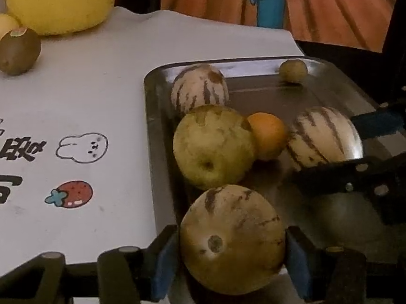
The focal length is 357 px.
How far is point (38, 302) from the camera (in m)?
0.064
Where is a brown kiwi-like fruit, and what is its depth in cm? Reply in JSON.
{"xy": [17, 51], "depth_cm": 32.6}
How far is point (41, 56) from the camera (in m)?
0.395
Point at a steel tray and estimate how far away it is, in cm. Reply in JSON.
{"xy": [325, 85], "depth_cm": 36.7}
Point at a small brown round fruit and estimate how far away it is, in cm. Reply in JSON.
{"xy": [294, 71], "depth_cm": 35.5}
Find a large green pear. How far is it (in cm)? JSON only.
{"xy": [212, 147], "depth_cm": 19.7}
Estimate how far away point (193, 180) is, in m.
0.206
